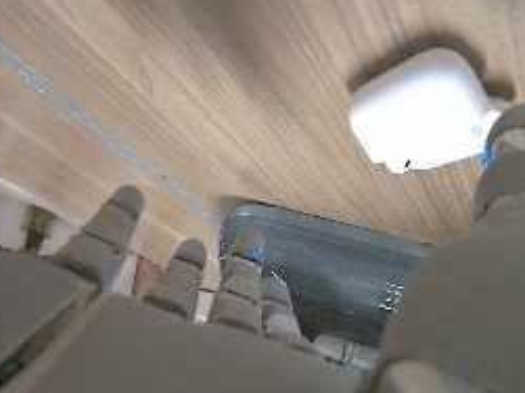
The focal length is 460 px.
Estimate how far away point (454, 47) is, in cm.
17.9
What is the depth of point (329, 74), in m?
0.213
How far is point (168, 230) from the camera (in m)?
0.546
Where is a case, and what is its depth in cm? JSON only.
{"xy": [423, 116], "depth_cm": 18.5}
